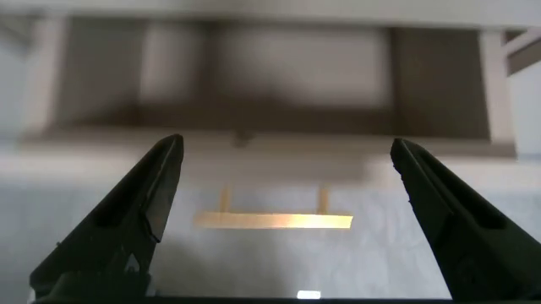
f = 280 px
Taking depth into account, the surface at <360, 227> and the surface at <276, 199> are 0.216 meters apart.
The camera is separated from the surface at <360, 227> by 0.674 meters.
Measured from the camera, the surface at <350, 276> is 0.658 meters away.
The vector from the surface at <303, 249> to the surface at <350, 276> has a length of 0.128 meters.
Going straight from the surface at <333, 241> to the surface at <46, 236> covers 0.688 meters.
